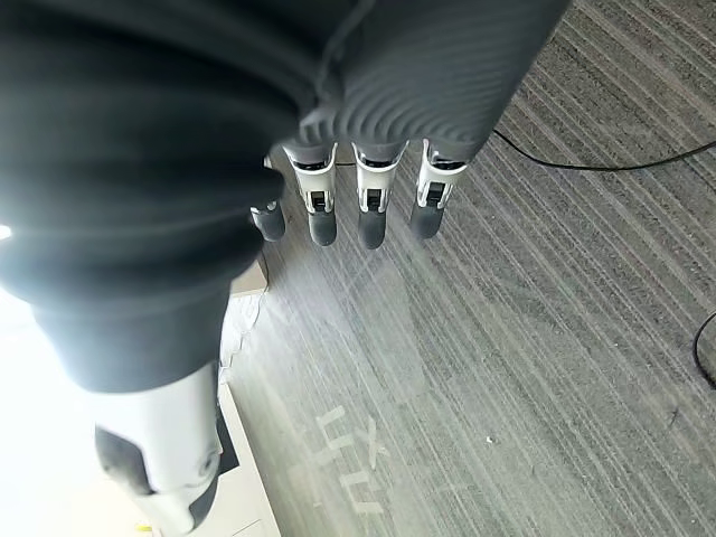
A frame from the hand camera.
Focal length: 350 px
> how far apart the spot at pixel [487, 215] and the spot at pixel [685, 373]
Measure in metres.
0.419 meters
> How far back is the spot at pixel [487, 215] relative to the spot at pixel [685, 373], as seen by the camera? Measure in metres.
0.217 meters
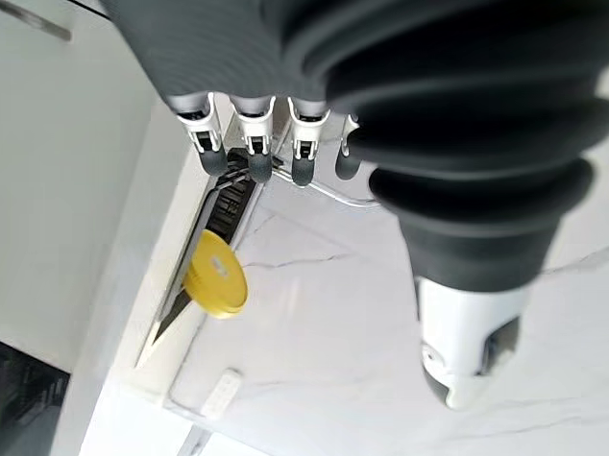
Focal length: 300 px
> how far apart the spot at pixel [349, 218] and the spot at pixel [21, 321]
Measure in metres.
0.669 meters
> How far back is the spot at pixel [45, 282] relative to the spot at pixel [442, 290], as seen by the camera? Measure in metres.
0.279 meters
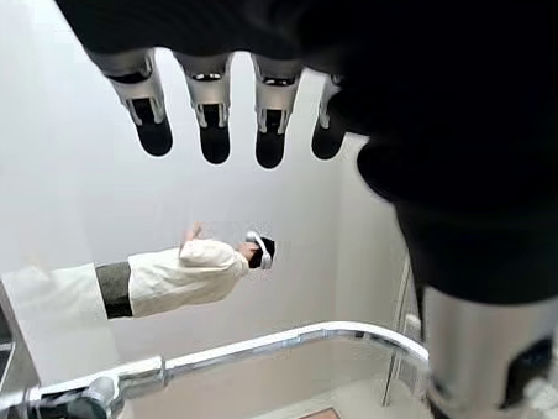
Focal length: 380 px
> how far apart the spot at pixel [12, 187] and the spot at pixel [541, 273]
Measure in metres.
0.599 meters
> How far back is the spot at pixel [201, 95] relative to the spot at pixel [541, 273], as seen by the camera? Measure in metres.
0.094 meters
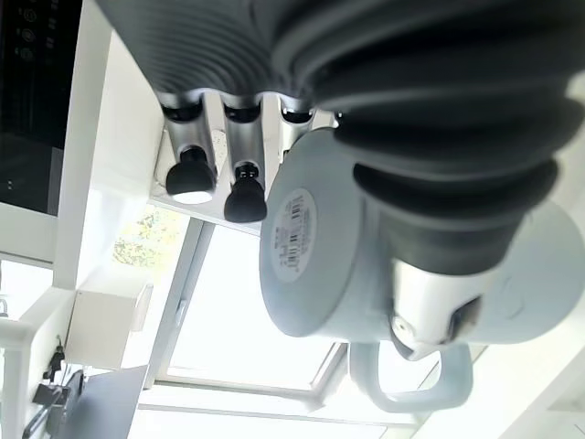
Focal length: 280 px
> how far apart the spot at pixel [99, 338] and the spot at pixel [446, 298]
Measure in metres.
0.871 meters
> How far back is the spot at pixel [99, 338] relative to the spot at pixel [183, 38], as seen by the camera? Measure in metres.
0.646 meters
